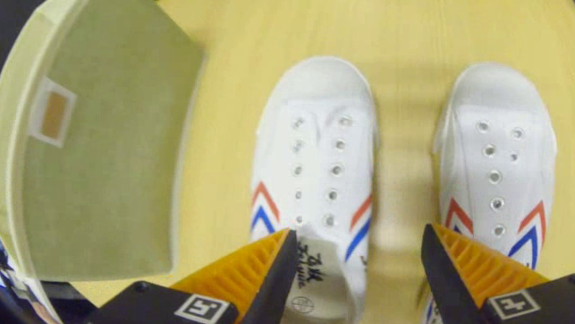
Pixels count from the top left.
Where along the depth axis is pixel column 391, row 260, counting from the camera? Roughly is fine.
Close to 0.19 meters.
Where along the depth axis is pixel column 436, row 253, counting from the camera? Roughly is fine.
Close to 0.12 meters.
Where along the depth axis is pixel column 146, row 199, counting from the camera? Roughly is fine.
Close to 0.24 meters.
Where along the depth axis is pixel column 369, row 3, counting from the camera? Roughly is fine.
Close to 0.24 meters.
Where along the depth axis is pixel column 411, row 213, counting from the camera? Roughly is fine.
Close to 0.19 meters.
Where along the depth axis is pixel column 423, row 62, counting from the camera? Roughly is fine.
Close to 0.21 meters.
